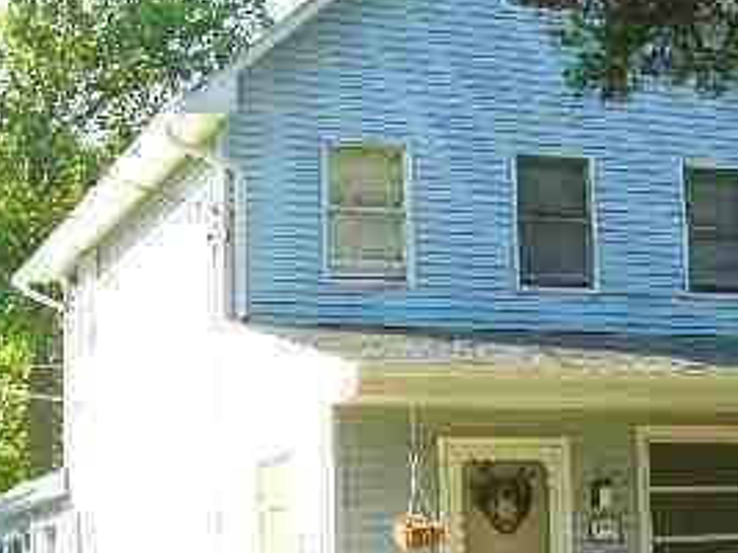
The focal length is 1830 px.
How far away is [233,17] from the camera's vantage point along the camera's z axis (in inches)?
1420

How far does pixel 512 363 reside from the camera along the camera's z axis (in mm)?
12372

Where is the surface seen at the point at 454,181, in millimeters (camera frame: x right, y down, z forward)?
(728, -808, 15525)

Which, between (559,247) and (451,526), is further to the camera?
(559,247)

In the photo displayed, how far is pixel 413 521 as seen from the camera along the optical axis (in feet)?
40.5

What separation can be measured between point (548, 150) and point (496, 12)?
1.32 meters

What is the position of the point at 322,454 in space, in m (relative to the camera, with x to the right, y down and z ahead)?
(-0.33, 1.25, 12.86)

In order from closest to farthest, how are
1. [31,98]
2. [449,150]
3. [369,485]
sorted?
[369,485] < [449,150] < [31,98]

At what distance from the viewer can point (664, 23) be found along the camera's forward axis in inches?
328

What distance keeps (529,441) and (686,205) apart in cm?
377

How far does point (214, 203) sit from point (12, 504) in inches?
418

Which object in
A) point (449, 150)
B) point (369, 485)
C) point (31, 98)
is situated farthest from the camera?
point (31, 98)

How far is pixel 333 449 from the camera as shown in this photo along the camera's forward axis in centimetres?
1273

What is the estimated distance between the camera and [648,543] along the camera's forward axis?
45.0 ft

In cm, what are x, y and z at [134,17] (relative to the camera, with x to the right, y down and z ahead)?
(-430, -475, 3440)

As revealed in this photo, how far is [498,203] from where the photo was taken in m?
15.6

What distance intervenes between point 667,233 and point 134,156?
4.77 m

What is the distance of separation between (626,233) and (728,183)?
4.10 feet

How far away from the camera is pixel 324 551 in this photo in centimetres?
1281

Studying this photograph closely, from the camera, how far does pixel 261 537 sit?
573 inches

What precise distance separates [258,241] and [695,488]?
399 cm

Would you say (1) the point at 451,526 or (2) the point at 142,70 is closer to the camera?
(1) the point at 451,526

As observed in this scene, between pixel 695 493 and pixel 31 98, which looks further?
pixel 31 98
